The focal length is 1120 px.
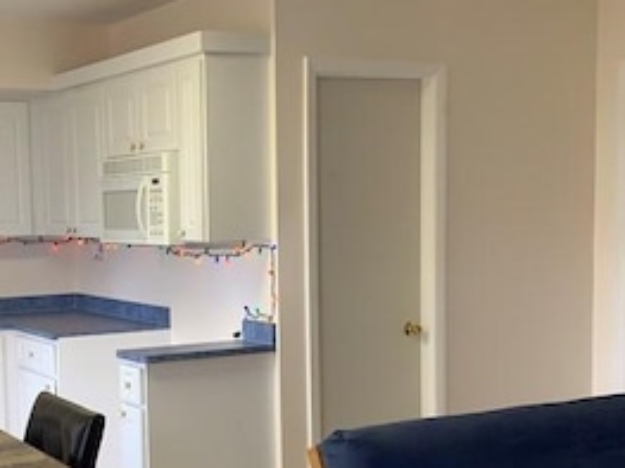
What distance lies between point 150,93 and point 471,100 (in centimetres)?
149

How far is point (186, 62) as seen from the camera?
4796 millimetres

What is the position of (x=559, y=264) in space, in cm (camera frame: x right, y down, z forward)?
(120, 16, 570)

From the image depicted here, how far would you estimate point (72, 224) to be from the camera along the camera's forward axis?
19.6 feet

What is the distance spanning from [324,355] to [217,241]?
29.2 inches

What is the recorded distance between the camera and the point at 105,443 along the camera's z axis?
534 centimetres

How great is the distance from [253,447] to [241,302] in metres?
0.72

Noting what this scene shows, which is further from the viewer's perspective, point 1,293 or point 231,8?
point 1,293

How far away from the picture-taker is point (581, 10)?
5.72 metres

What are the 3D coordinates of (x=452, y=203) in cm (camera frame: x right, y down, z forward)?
(64, -14, 533)

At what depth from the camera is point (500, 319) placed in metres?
5.50

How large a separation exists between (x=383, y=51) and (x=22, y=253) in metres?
2.70

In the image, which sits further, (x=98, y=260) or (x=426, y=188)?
(x=98, y=260)

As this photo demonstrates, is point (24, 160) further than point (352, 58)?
Yes

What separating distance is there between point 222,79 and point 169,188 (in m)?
0.54

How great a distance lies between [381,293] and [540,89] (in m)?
1.29

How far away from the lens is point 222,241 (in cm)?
473

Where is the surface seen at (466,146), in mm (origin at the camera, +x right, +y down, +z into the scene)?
(703, -398, 5367)

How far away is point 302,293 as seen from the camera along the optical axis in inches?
190

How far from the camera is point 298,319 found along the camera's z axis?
15.8ft

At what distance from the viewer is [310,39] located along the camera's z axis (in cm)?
488
